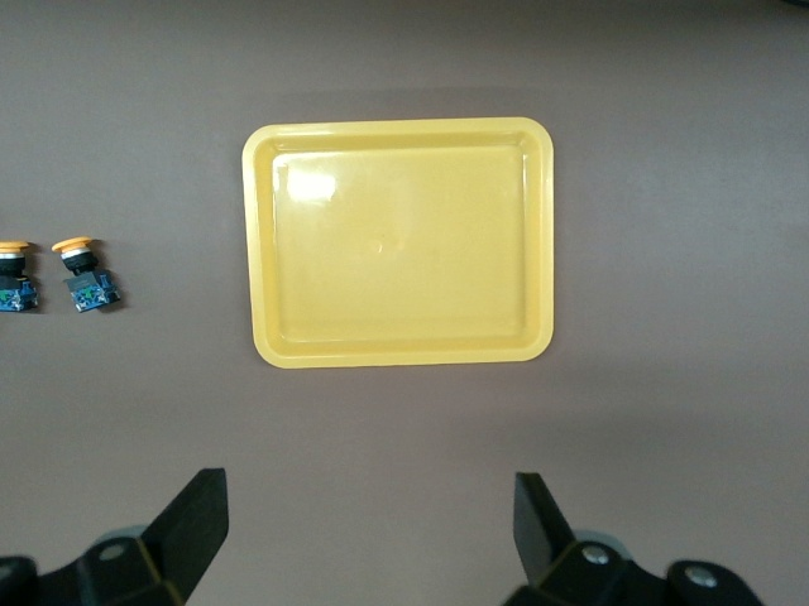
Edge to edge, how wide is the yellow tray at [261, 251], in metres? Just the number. 0.334
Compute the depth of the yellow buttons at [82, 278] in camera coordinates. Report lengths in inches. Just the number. 21.2
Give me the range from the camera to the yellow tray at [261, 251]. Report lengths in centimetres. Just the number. 53.6
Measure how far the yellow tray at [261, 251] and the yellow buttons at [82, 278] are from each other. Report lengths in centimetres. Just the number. 20.1
